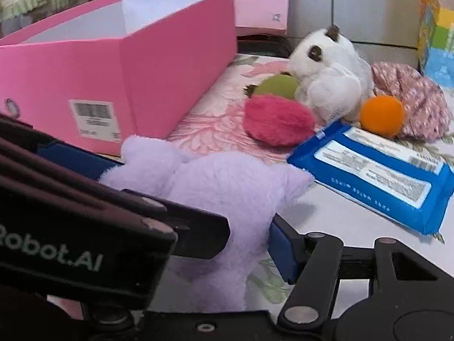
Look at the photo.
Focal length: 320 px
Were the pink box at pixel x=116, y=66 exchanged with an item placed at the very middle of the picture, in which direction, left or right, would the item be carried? Left
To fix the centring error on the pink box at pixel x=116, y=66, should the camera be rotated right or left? Left
